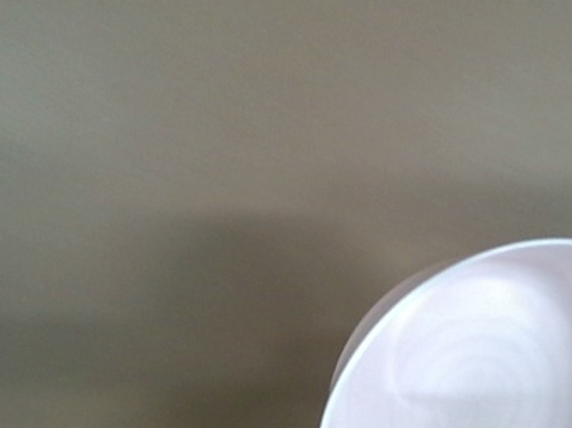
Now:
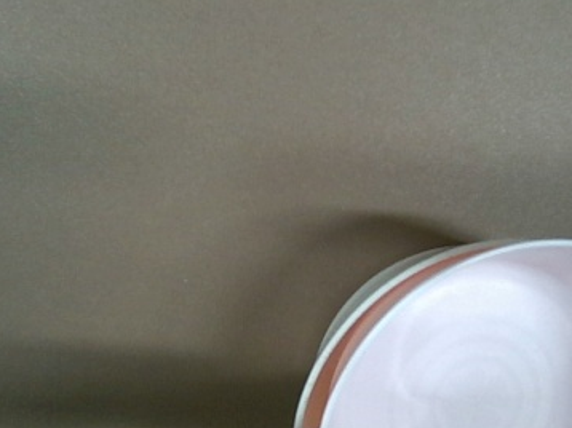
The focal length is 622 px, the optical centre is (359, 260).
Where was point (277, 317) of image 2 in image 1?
hidden
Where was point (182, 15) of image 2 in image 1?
[502, 220]
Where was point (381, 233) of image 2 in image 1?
out of view
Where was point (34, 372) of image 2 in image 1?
out of view
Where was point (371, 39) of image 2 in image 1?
out of view
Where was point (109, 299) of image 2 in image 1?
hidden
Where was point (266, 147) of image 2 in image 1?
hidden
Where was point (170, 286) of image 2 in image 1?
hidden
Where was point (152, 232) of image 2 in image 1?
hidden
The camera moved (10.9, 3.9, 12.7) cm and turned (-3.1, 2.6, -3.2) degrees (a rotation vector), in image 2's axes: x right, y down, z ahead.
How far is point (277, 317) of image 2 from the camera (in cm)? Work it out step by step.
Same point in image 1: hidden, so can't triangulate
Depth ≈ 20.2 cm
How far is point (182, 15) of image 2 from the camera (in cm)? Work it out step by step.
Same point in image 1: (502, 220)
Lens distortion: small
With the camera's turn undone = (502, 220) rotated by (3.1, -2.6, 3.2) degrees = (476, 194)
Parallax in x = 476 − 182 = 294 px
Pixels from centre = 476 − 359 = 117 px
Depth = (focal length × move right − pixels from centre × move ahead) ÷ parallax = (622 × 10.9 − 117 × 12.7) ÷ 294 = (6779.8 − 1485.9) ÷ 294 = 5293.9 ÷ 294 = 18.0 cm
